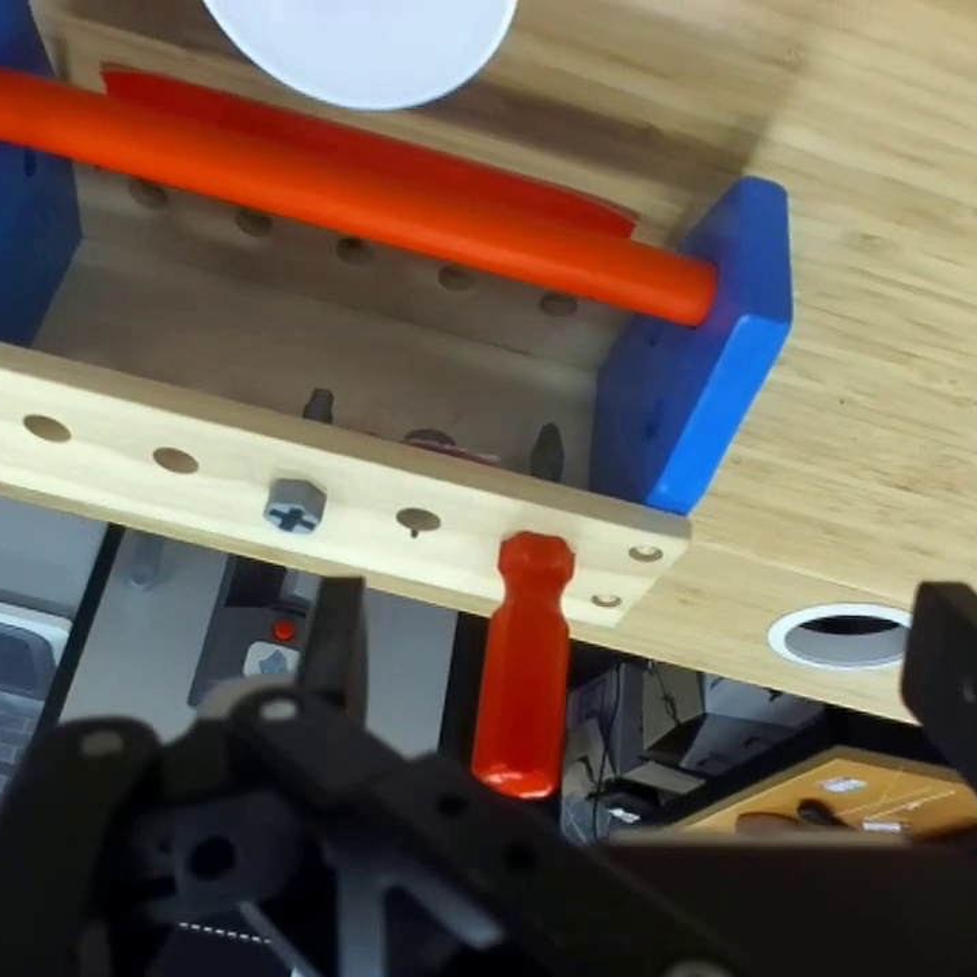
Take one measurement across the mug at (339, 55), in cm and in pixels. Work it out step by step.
Physical span ~ 6.1 cm
Edge pixels: (243, 55), (494, 55)
Apparent span = 494 - 243 = 251 px
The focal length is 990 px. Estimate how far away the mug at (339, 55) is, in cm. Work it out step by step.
Depth = focal length * physical span / apparent span = 990 * 6.1 / 251 = 24.1 cm
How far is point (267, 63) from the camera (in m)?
0.239
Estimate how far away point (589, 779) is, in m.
2.747
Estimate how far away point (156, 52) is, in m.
0.342
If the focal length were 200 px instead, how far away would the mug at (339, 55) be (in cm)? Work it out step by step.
Depth = focal length * physical span / apparent span = 200 * 6.1 / 251 = 4.9 cm
